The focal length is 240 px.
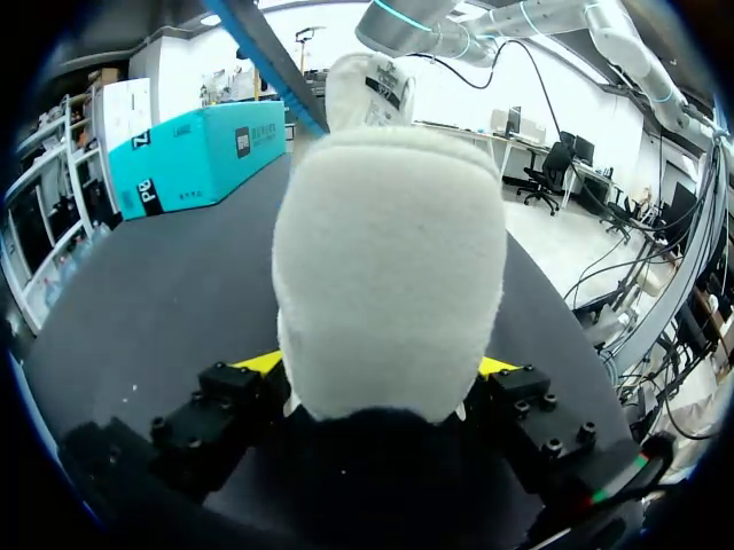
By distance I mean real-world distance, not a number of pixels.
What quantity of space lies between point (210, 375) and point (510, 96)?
380.9 centimetres

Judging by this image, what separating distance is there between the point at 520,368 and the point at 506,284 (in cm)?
13.8

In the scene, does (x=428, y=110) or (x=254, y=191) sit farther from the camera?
(x=428, y=110)

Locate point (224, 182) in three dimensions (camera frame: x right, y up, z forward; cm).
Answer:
(-24.0, 14.0, 32.0)

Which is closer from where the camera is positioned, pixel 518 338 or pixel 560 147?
pixel 518 338

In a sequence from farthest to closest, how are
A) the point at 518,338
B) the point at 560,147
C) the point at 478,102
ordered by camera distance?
the point at 478,102, the point at 560,147, the point at 518,338

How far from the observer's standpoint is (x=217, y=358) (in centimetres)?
12.2

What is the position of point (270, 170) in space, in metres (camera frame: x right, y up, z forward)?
(-0.218, 0.211, 0.452)

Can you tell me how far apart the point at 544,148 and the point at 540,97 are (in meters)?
0.830

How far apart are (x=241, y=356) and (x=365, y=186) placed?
0.133 metres

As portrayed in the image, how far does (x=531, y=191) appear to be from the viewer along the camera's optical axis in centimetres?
275.8

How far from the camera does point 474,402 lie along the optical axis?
78 millimetres

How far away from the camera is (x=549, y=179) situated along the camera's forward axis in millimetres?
2106

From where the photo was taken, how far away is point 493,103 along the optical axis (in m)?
2.368

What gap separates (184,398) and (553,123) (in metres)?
4.366

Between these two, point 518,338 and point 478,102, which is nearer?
point 518,338

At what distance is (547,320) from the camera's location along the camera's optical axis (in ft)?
0.515

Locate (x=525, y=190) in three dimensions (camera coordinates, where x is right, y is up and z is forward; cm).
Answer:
(215.2, 110.3, 277.4)

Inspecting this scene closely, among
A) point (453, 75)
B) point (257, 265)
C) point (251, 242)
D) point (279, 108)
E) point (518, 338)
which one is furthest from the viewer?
point (453, 75)

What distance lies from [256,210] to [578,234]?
317.6cm

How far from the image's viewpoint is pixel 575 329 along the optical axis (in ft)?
0.482

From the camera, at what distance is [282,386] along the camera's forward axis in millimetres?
85

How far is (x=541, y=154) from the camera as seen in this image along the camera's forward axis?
91.12 inches
